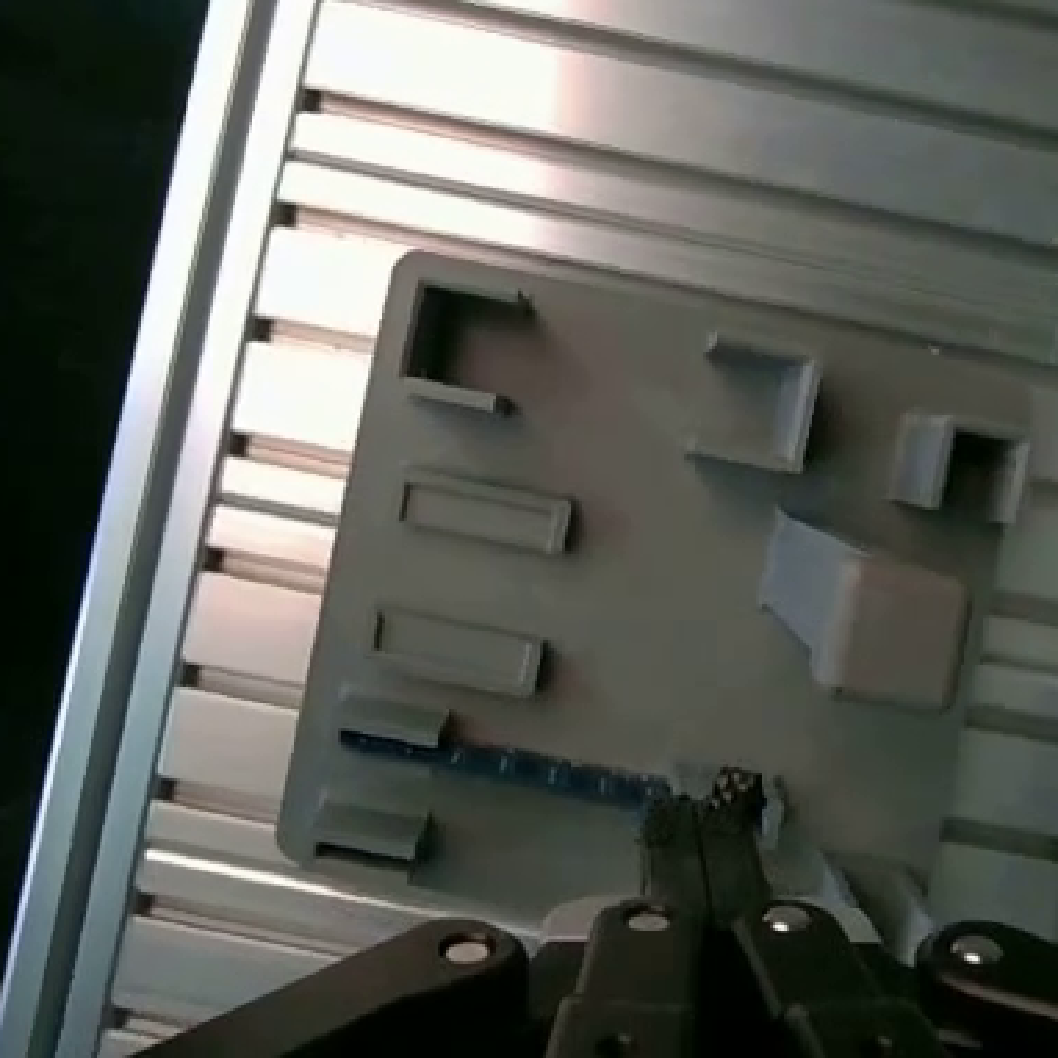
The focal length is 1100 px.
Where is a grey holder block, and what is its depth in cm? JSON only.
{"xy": [879, 621], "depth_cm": 22.7}
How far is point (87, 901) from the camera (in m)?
0.37
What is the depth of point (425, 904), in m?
0.37
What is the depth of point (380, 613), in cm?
35.4
